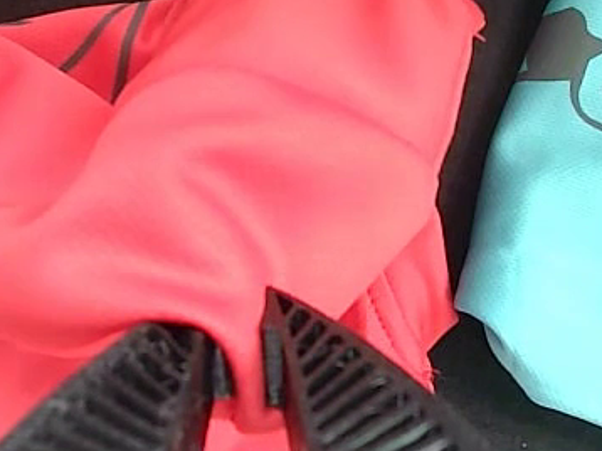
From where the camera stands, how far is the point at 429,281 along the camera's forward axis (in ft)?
0.71

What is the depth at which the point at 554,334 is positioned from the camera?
21.1 cm

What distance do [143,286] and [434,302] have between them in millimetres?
112

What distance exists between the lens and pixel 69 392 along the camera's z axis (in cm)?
10.1

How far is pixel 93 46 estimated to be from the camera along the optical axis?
20.5 centimetres

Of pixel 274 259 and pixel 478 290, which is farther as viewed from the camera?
pixel 478 290

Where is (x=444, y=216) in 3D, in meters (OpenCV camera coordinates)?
(0.044, -0.003, 0.236)

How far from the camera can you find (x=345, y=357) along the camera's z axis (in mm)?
112

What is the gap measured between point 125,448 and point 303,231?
0.204ft

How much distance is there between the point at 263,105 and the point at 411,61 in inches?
1.52

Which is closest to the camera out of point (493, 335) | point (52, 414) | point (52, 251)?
point (52, 414)

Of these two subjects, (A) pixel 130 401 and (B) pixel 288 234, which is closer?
(A) pixel 130 401

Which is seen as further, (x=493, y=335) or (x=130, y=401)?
(x=493, y=335)

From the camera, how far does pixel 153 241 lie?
5.09 inches

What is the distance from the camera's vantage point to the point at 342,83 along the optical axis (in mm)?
156

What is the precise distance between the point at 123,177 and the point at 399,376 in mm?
58

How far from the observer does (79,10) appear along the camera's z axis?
21.8cm

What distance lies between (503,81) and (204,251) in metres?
0.14

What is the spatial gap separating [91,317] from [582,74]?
16.6 cm

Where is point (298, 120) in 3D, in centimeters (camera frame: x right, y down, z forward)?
(0.0, -2.0, 14.8)

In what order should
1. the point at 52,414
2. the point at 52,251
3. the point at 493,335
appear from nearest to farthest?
1. the point at 52,414
2. the point at 52,251
3. the point at 493,335

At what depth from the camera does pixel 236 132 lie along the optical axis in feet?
0.46

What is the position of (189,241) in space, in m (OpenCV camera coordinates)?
(-0.019, 0.003, 0.130)
